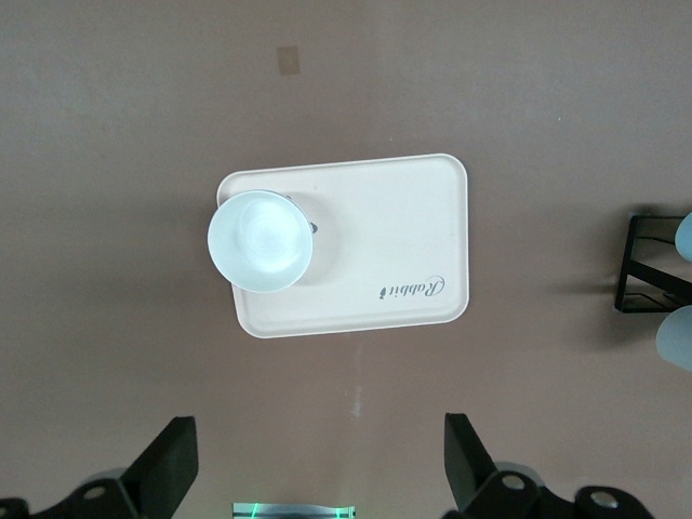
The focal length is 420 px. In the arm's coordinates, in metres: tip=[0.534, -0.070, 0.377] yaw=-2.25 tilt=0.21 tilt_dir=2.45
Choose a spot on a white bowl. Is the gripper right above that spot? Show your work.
White bowl: pixel (261, 233)
Spot straight below the gripper: (341, 224)
Offset right in the image ~ -0.099 m
Offset up in the image ~ -0.007 m
Image right, in the arm's axes = (cos(yaw), sin(yaw)) = (cos(-2.25), sin(-2.25)) = (-0.628, -0.778)
Image up, in the arm's axes = (-sin(yaw), cos(yaw)) = (0.778, -0.628)
Move = offset right * image right + offset up * image up = -0.099 * (-0.628, -0.778) + (-0.007) * (0.778, -0.628) = (0.057, 0.081) m
Goal = tip + move = (0.534, -0.070) + (0.057, 0.081) = (0.591, 0.011) m
Distance to move = sqrt(0.057**2 + 0.081**2) = 0.099 m
Lined up (within 0.02 m)? 0.099 >= 0.02, so no
